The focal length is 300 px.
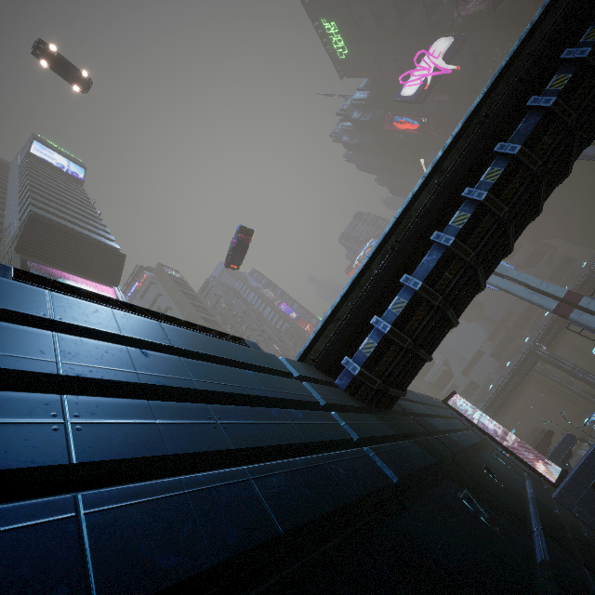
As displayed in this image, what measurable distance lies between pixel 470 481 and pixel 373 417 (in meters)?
4.11

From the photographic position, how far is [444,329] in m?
8.72

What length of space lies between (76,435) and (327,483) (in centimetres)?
280

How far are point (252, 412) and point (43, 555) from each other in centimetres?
267

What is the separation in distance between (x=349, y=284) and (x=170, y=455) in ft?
20.3

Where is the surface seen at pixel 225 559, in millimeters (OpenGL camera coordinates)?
(-505, -1835, -2086)

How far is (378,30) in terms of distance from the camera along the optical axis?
63938mm

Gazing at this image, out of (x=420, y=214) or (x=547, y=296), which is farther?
(x=547, y=296)

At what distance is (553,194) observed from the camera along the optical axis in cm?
7481

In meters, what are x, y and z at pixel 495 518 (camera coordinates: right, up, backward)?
(4.70, -5.26, -7.08)

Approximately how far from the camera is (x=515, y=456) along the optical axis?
16.8m

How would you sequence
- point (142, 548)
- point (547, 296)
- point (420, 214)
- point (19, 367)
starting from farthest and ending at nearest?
1. point (547, 296)
2. point (420, 214)
3. point (19, 367)
4. point (142, 548)

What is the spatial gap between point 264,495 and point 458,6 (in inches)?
2997

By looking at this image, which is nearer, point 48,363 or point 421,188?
point 48,363

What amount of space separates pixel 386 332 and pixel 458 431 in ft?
37.9

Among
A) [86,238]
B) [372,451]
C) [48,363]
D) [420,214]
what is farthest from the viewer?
[86,238]

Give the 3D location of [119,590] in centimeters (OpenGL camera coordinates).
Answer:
(-95, -157, -159)

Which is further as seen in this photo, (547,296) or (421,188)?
(547,296)

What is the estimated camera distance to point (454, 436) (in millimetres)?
12406

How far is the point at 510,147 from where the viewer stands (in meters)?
7.29

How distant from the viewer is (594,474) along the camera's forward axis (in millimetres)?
13406

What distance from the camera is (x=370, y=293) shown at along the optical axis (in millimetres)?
8023

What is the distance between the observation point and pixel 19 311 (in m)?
3.03
